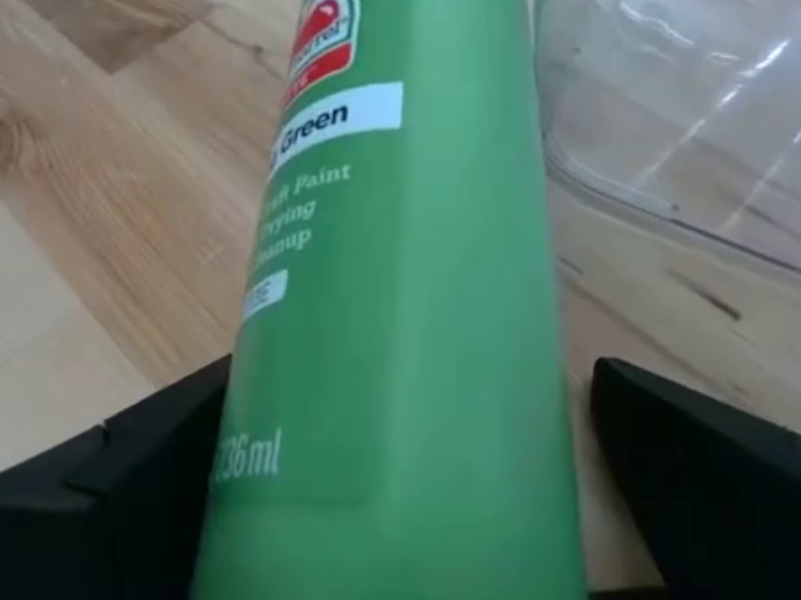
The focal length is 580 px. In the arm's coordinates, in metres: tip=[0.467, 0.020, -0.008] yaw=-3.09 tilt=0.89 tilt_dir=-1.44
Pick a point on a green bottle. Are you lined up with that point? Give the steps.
Green bottle: at (395, 482)
Where the gripper would land if lowered straight down: (425, 378)
Error right in the image ≈ -0.003 m
Error up in the image ≈ -0.026 m
Image right, in the arm's axes = (cos(yaw), sin(yaw)) = (cos(-3.09), sin(-3.09)) = (-0.999, -0.052)
Image up, in the arm's axes = (-sin(yaw), cos(yaw)) = (0.052, -0.999)
Move = error right × image right + error up × image up = -0.003 × (-0.999, -0.052) + (-0.026) × (0.052, -0.999) = (0.002, 0.026) m
Goal = tip + move = (0.467, 0.020) + (0.002, 0.026) = (0.469, 0.046) m
Distance to move = √(0.002² + 0.026²) = 0.026 m
Lined up (within 0.02 m)? 0.026 ≥ 0.02, so no
